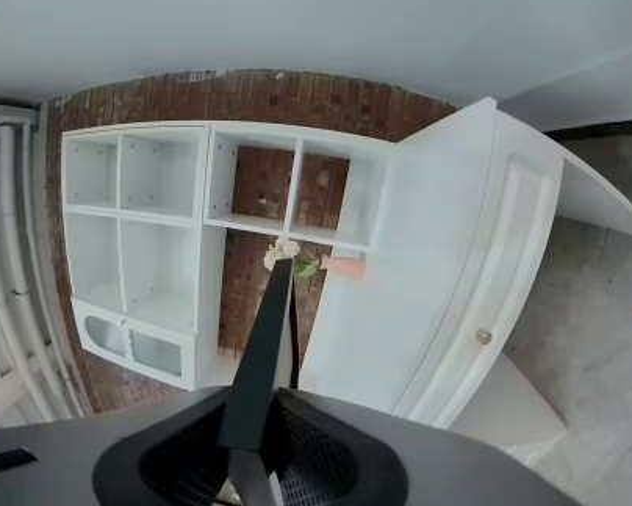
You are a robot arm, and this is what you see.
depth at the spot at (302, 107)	868 millimeters
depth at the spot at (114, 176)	816 millimeters
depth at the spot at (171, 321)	765 millimeters
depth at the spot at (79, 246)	698 millimeters
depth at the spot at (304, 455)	70 millimeters
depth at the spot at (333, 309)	981 millimeters
